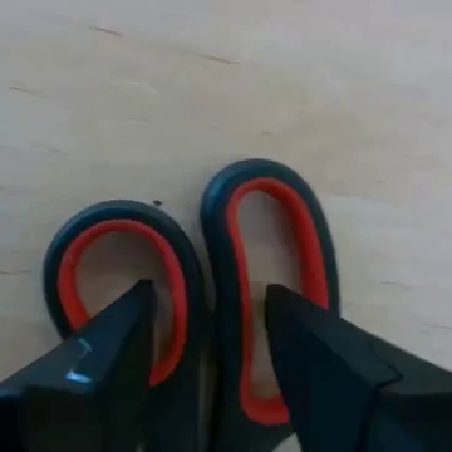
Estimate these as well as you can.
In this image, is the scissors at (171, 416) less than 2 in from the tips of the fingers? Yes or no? Yes.
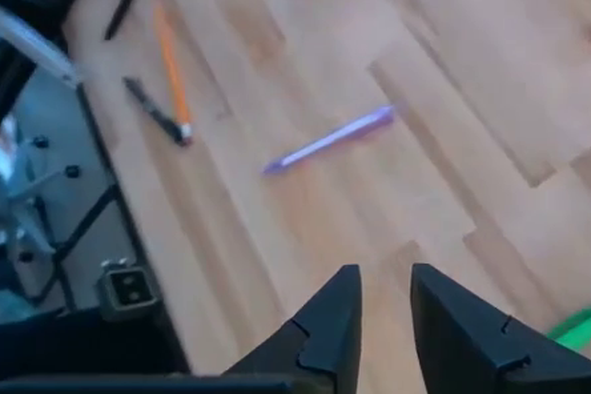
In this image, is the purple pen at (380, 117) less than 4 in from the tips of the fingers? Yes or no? No.
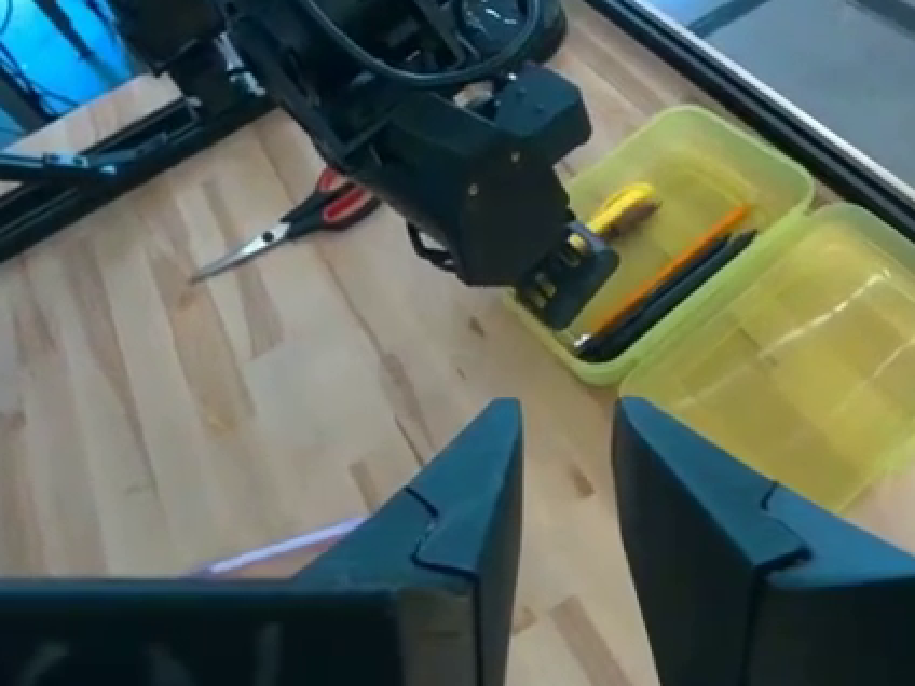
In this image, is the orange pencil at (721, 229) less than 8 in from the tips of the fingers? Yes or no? No.
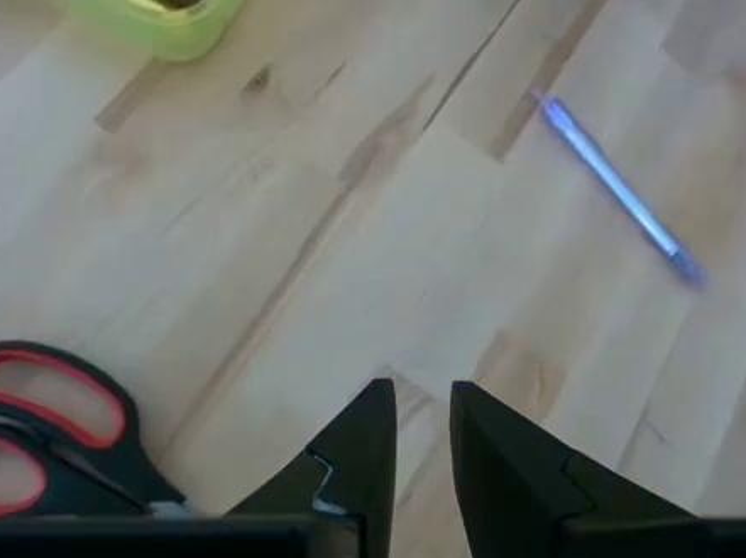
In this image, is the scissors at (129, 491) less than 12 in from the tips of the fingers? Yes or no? Yes.
